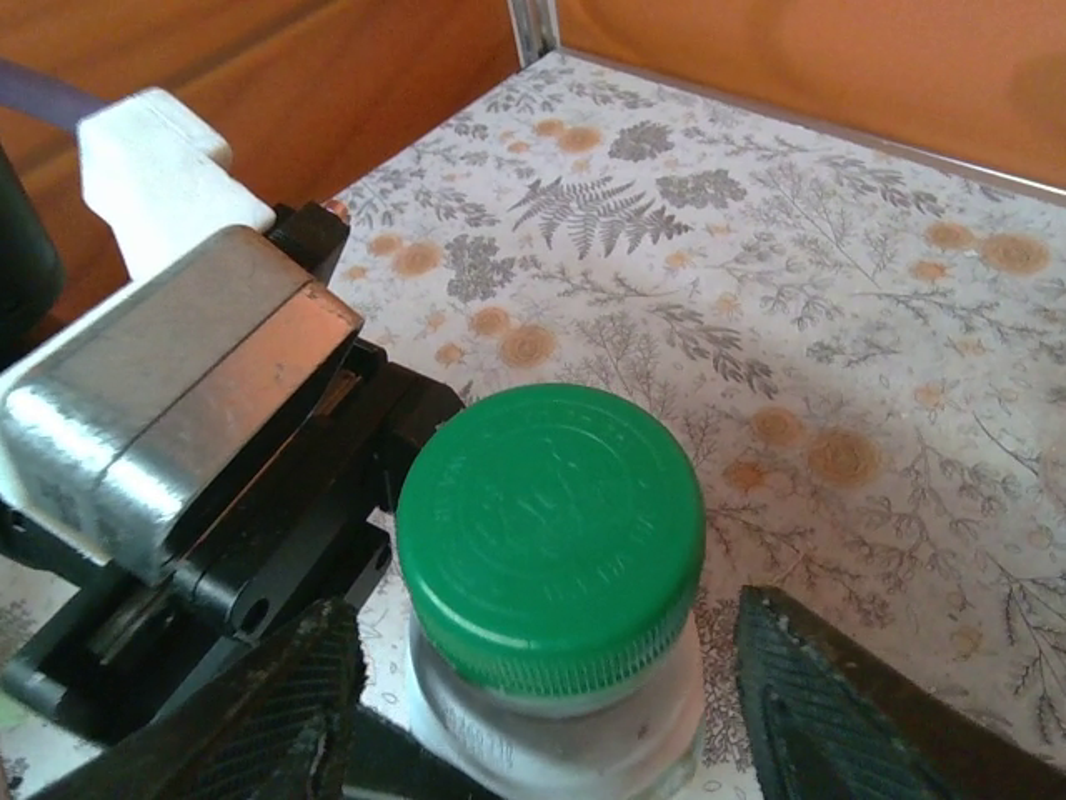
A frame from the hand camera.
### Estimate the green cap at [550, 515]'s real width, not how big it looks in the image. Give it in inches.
1.4 in

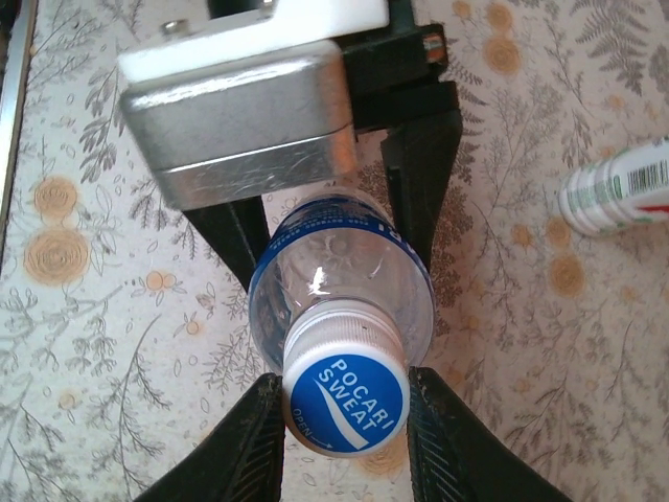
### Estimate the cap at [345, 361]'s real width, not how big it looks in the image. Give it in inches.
1.0 in

